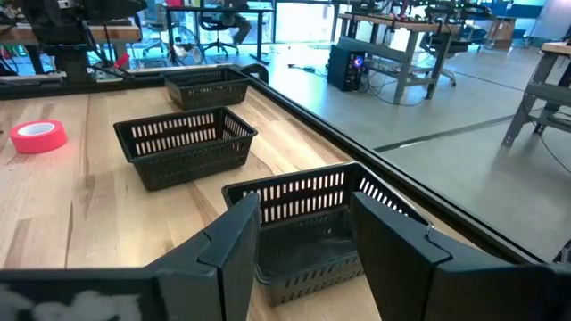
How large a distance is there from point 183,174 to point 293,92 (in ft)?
10.204

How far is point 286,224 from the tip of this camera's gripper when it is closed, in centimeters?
19.9

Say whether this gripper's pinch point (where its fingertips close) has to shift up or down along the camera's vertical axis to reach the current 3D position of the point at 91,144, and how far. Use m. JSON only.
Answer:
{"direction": "up", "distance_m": 0.039}

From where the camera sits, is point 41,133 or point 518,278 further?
point 41,133

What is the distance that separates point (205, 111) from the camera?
0.435m

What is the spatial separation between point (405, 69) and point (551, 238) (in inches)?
84.41

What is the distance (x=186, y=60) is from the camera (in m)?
3.861

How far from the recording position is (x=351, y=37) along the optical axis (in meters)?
3.762

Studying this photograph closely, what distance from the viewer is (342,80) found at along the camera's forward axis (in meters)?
3.483

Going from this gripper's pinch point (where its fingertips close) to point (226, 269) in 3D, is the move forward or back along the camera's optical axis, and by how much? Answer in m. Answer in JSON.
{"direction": "back", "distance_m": 0.046}

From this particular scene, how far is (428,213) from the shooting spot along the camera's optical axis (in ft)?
1.095

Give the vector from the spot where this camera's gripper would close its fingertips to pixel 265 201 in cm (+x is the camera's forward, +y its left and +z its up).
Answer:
(17.7, 2.9, -2.3)

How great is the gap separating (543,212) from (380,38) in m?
2.751

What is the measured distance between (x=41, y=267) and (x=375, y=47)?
142.44 inches

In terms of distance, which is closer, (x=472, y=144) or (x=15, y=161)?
(x=15, y=161)

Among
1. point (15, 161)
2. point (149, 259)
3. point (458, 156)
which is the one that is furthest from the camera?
point (458, 156)

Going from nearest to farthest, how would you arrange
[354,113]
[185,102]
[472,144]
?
[185,102] → [472,144] → [354,113]

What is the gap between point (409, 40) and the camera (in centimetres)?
305.4

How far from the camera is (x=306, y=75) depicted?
3999 millimetres

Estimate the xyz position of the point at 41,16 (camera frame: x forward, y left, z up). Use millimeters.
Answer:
(506, 426, 250)

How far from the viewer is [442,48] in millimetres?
3397

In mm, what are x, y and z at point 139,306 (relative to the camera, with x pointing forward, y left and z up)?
(35, 18, -18)

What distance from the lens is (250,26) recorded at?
4481 mm

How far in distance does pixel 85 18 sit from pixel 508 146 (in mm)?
2946

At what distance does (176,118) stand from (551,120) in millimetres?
3018

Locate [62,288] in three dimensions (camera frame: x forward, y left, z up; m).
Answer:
(0.034, 0.026, -0.015)

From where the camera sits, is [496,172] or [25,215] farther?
[496,172]
